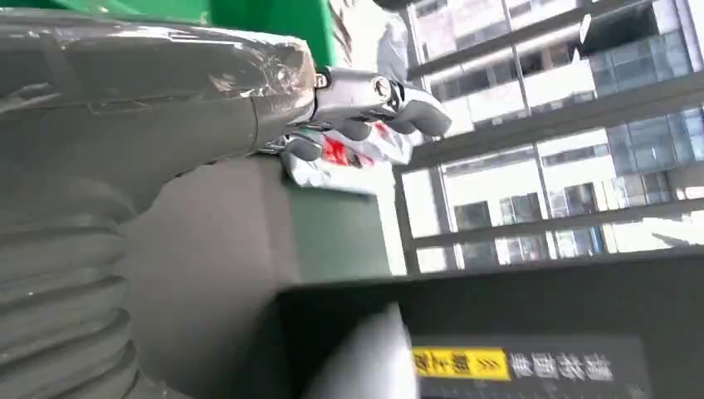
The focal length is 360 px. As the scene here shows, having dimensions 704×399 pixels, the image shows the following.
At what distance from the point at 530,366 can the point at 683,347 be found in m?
0.086

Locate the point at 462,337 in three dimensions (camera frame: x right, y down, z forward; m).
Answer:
(0.086, 0.103, 0.273)

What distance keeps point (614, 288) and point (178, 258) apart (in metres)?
0.305

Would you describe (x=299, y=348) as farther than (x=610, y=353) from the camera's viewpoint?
Yes

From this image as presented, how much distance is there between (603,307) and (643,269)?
1.29 inches

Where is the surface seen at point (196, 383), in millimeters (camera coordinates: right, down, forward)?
(-118, 139, 274)

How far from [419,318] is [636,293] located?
144mm

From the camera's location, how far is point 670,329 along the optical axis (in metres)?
0.212

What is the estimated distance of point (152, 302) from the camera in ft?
0.834

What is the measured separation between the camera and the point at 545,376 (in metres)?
0.245

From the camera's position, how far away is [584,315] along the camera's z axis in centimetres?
23.4

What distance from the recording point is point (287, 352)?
36.0 centimetres

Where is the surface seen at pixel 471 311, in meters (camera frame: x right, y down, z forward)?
(0.091, 0.082, 0.270)

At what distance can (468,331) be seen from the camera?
27.1 centimetres

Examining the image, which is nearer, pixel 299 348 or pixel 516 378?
pixel 516 378

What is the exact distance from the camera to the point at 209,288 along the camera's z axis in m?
0.301

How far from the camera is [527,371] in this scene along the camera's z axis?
0.251 m

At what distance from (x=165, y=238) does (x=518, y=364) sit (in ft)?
0.900

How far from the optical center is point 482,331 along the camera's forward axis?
0.872 feet

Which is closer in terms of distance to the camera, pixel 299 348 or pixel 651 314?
pixel 651 314

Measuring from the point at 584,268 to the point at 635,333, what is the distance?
0.047m
